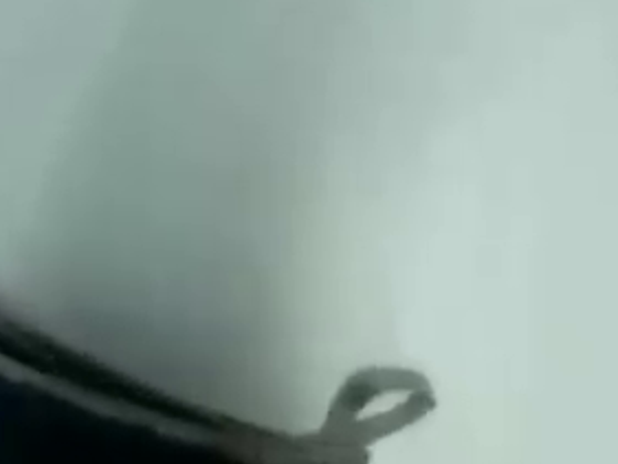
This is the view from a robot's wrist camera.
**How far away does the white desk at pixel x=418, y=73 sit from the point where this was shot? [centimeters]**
17.9

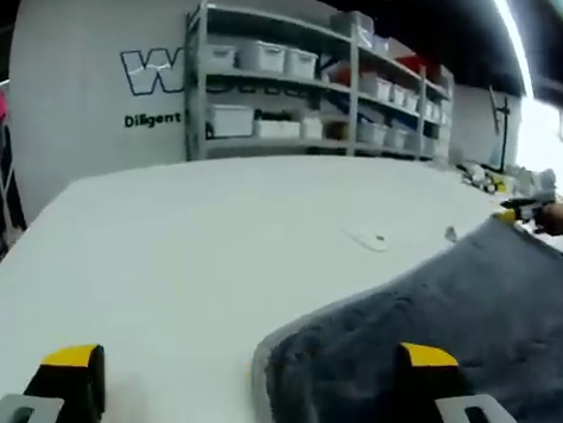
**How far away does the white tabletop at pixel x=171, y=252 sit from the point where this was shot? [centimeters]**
23.5

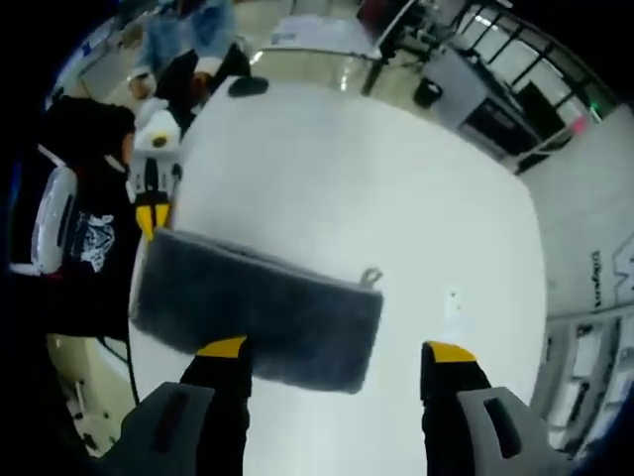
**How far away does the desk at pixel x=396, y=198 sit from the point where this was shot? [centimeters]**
37.3

